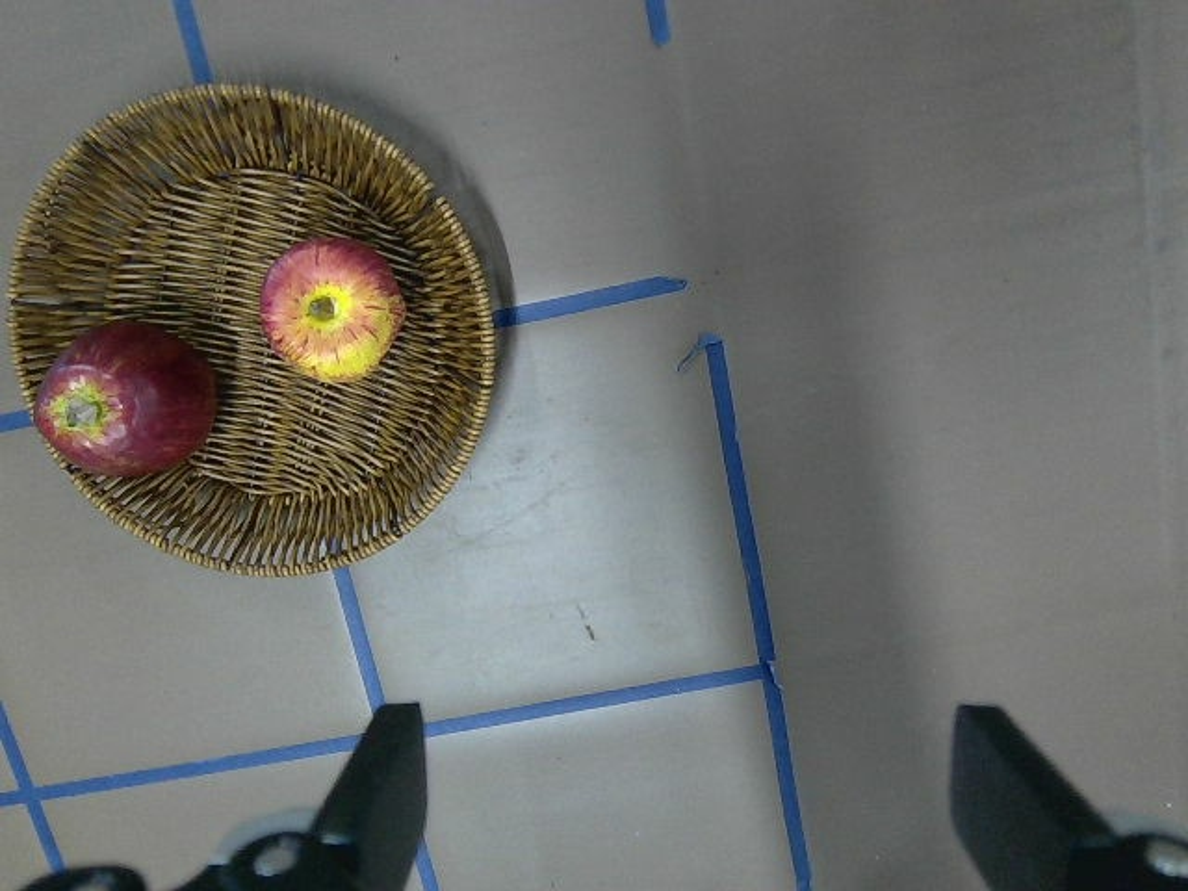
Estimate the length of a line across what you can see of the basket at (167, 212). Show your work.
Actual size ≈ 24.7 cm
Opposite edges: (252, 88), (252, 574)
Size in the image = 574 - 88 = 486 px
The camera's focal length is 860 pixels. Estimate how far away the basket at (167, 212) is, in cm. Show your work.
Distance = focal length × actual size / size in the image = 860 × 24.7 / 486 = 43.7 cm
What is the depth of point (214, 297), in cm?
46.1
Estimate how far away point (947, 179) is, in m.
0.454
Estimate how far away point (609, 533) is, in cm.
49.8
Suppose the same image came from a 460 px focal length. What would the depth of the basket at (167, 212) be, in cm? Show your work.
Distance = focal length × actual size / size in the image = 460 × 24.7 / 486 = 23.4 cm
